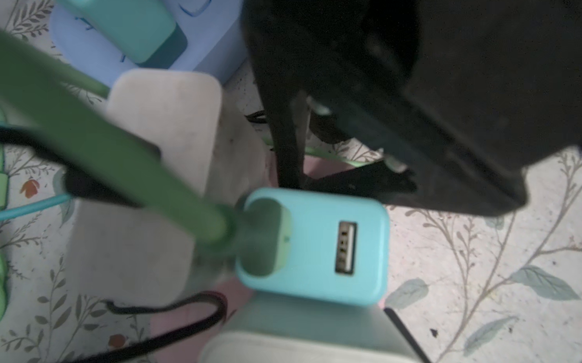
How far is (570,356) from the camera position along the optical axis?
11.5 centimetres

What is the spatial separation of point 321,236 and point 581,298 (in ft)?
0.47

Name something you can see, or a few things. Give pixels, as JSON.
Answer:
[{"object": "teal plug", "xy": [313, 248]}, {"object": "green cable", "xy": [89, 134]}]

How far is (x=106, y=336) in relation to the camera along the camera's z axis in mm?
153

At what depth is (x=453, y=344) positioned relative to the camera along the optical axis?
0.12 m

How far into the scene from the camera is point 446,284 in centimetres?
12.9

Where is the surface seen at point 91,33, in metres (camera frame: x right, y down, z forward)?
(-0.109, -0.077, 0.152)

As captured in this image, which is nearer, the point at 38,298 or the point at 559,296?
the point at 559,296

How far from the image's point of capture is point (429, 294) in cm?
13.0

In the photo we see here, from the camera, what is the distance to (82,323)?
157 mm

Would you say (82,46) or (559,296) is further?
(82,46)

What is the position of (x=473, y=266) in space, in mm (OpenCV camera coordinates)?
(93, 40, 128)

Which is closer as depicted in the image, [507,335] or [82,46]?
[507,335]

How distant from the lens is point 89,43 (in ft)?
0.50

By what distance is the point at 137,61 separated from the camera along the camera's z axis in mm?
125

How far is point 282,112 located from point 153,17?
8.9 cm

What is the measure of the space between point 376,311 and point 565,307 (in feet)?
0.39

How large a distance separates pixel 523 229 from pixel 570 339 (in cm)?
4.9
